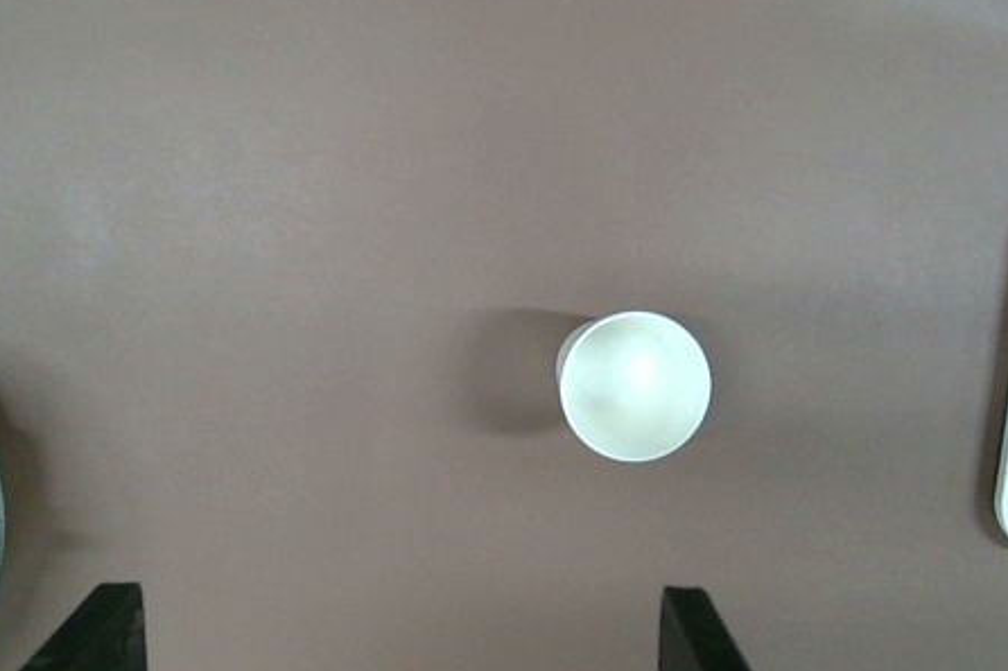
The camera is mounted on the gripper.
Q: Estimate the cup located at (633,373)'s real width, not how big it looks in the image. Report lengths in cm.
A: 7.5 cm
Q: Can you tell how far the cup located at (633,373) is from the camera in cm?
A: 47.3 cm
